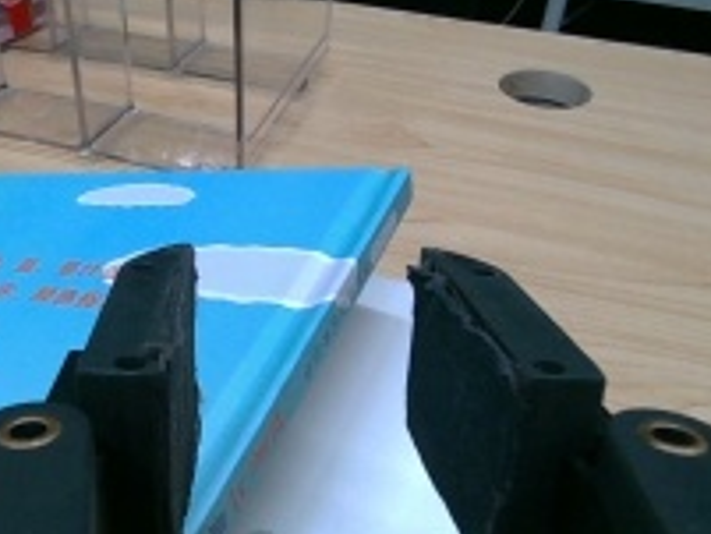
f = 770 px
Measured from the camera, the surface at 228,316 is 0.168 meters away.
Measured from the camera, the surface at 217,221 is 0.207 meters away.
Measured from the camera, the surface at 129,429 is 0.074 meters away.
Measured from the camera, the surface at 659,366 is 0.278 meters away.
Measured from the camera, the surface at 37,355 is 0.171 meters away.
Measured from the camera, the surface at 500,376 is 0.082 meters away.
